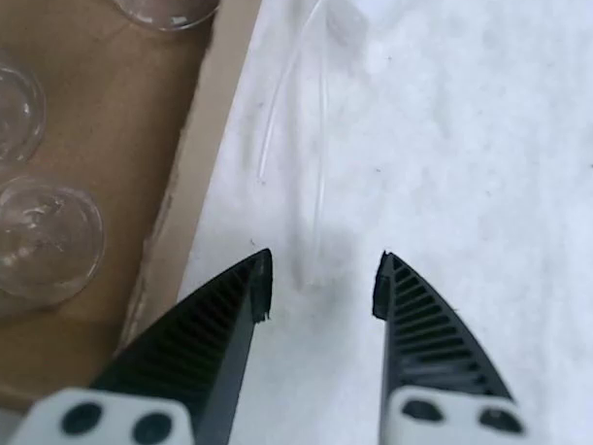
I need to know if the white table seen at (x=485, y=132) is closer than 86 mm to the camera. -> No
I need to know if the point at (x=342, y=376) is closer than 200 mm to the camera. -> Yes
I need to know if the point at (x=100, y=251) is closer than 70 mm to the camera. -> No
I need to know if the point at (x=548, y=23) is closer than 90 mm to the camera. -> No
